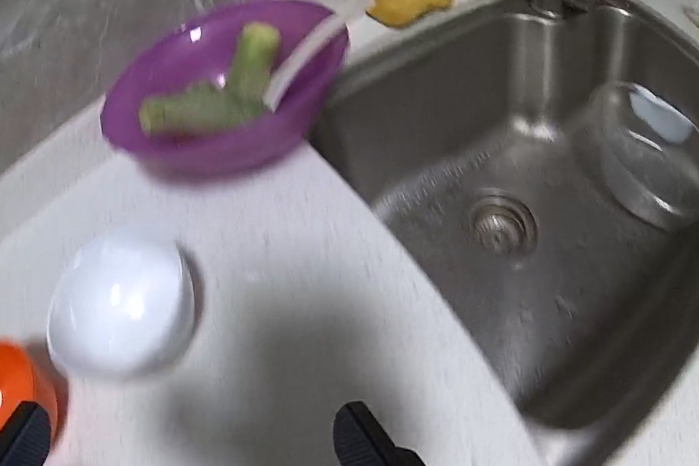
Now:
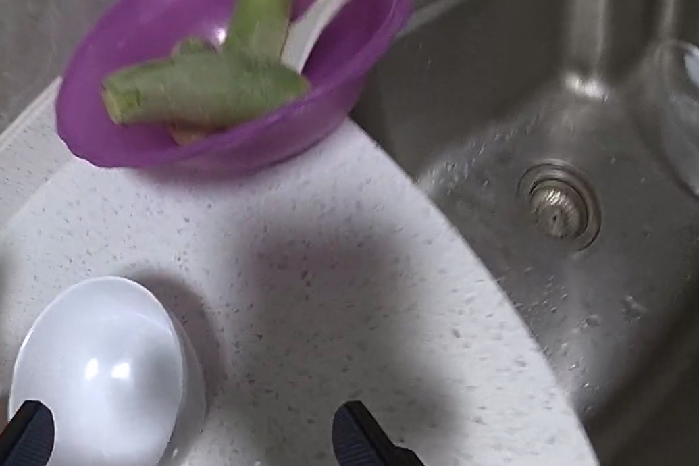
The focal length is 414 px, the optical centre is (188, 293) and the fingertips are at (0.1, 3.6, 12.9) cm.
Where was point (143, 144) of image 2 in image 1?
[160, 147]
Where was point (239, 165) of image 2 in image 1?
[224, 166]
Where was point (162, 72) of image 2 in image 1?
[180, 101]
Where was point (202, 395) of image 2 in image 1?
[190, 323]
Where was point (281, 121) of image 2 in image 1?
[254, 132]
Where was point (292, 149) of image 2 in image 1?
[261, 157]
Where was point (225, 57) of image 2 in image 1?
[222, 95]
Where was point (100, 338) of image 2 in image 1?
[118, 279]
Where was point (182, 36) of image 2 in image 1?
[194, 77]
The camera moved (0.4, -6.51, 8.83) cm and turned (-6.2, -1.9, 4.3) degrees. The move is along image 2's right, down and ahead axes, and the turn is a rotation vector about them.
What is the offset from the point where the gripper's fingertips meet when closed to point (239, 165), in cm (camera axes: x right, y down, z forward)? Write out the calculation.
Same point in image 1: (224, 166)
Lens distortion: small
Corrected for the turn = (224, 166) rotated by (6.2, 1.9, -4.3) degrees = (228, 112)
Disparity in y = 112 - 165 = -53 px
Pixels from centre = 112 - 293 = -181 px
Depth = (focal length * move down - pixels from centre * move ahead) / disparity = (414 * (-6.51) - (-181) * 8.83) / (-53) = (-2695.14 - (-1598.23)) / (-53) = -1096.91 / (-53) = 20.7 cm
Right of the camera ~ 2.6 cm
Down from the camera ~ -6.7 cm
From the fingertips = (right, down, depth) - fingertips = (2.6, -6.7, 20.7) - (0.1, 3.6, 12.9) = (2.5, -10.3, 7.8) cm
Between the fingers? no
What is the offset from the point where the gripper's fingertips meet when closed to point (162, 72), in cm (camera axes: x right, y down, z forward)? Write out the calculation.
Same point in image 1: (180, 101)
Lens distortion: significant, but it mostly cancels in the depth
Corrected for the turn = (180, 101) rotated by (6.2, 1.9, -4.3) degrees = (177, 44)
Disparity in y = 44 - 72 = -28 px
Pixels from centre = 44 - 293 = -249 px
Depth = (focal length * move down - pixels from centre * move ahead) / disparity = (414 * (-6.51) - (-249) * 8.83) / (-28) = (-2695.14 - (-2198.67)) / (-28) = -496.47 / (-28) = 17.7 cm
Right of the camera ~ -1.3 cm
Down from the camera ~ -10.5 cm
From the fingertips = (right, down, depth) - fingertips = (-1.3, -10.5, 17.7) - (0.1, 3.6, 12.9) = (-1.4, -14.1, 4.8) cm
Between the fingers? no
